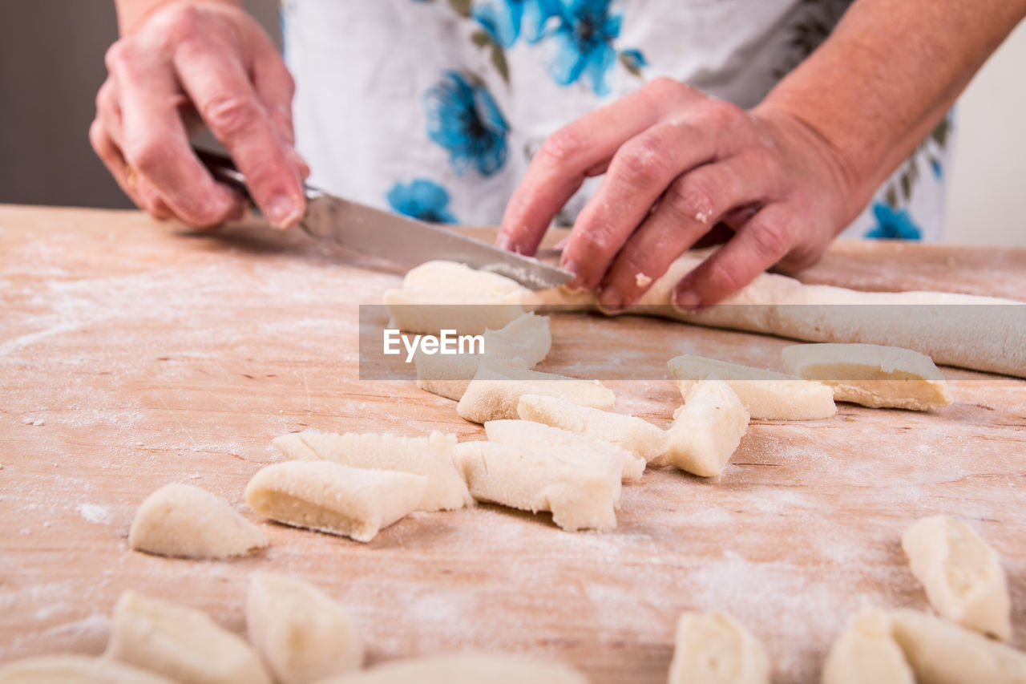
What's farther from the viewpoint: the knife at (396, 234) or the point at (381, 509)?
the knife at (396, 234)

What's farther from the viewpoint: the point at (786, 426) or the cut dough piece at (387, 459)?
the point at (786, 426)

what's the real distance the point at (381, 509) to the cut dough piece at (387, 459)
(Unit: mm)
about 20 mm

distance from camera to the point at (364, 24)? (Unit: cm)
about 56.2 cm

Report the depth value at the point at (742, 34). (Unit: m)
about 0.512 m

